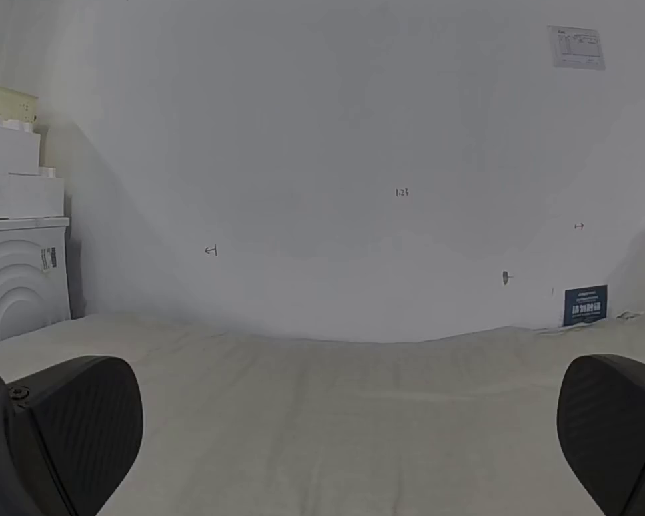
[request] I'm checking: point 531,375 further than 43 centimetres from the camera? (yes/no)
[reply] yes
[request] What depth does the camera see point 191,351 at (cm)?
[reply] about 102.7 centimetres
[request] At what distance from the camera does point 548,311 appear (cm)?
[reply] about 113.2 centimetres
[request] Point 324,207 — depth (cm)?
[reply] about 119.9 centimetres
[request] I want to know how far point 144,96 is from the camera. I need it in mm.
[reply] about 1253 millimetres
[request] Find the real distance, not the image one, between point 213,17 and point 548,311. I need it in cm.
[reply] about 159.9 centimetres
